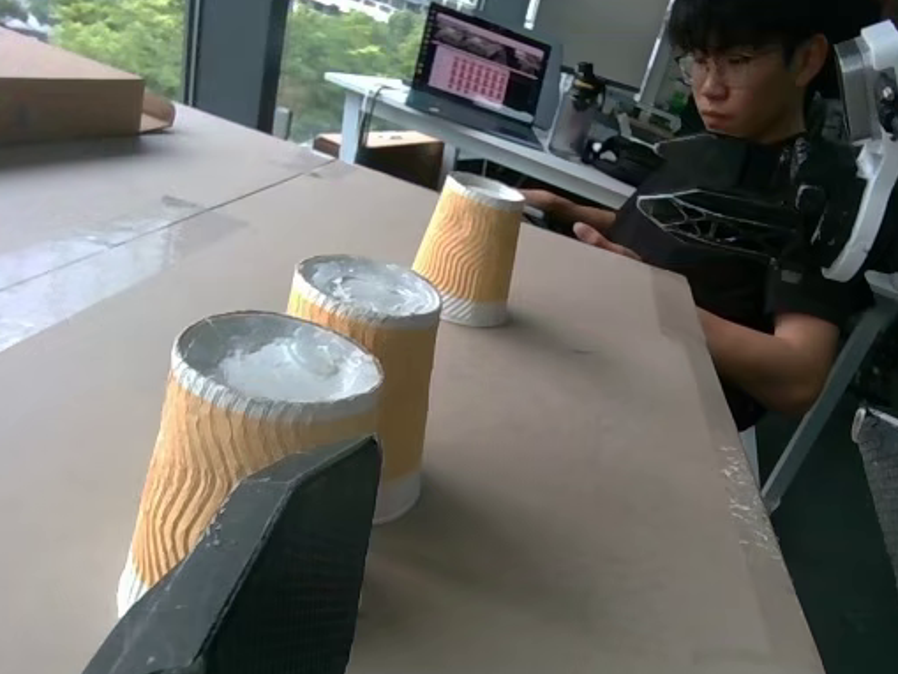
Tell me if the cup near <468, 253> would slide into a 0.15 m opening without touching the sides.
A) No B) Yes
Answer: B) Yes
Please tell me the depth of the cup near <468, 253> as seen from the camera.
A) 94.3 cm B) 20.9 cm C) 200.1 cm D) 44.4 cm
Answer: D) 44.4 cm
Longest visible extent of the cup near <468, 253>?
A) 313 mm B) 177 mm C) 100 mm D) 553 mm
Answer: C) 100 mm
